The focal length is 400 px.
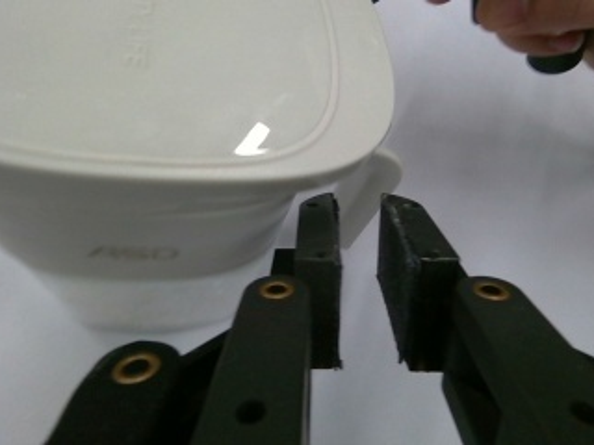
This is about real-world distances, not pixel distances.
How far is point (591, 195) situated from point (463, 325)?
0.838 feet

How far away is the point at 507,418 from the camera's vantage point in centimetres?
4.9

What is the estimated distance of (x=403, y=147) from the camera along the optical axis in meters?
0.23

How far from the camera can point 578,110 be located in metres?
0.29

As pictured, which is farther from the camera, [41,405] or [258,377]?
[41,405]

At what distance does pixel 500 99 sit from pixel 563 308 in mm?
145

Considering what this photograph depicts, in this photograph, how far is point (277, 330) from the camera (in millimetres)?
61

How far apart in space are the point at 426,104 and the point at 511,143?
63 mm

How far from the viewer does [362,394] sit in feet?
0.54

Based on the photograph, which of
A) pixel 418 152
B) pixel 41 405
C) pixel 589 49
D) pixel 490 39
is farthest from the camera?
pixel 490 39

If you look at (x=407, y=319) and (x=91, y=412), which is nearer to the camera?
(x=91, y=412)

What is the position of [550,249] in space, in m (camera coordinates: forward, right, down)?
(0.226, 0.148, 0.016)

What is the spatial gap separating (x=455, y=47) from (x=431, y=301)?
0.867 feet

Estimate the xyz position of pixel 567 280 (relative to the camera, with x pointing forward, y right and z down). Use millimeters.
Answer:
(220, 153, 33)

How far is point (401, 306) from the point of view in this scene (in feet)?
0.27

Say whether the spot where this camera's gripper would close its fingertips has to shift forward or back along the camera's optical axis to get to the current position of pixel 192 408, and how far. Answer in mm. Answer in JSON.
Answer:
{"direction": "back", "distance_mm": 50}

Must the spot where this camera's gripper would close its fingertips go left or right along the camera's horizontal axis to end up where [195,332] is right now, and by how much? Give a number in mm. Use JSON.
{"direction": "left", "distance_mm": 55}

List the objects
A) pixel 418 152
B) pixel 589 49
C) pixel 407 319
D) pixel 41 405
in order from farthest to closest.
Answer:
1. pixel 418 152
2. pixel 589 49
3. pixel 41 405
4. pixel 407 319

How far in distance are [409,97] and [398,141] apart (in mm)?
38

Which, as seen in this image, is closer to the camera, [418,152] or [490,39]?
[418,152]

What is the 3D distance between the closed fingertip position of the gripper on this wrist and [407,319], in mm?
38

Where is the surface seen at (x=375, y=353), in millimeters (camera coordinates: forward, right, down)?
(174, 35, 57)

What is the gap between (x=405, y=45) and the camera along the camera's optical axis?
26.8 centimetres

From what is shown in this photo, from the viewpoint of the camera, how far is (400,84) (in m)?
0.25

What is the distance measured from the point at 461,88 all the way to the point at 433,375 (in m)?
0.19

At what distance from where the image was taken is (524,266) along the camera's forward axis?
0.709 feet

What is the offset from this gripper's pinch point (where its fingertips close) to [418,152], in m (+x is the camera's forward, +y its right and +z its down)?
(0.119, 0.055, -0.042)
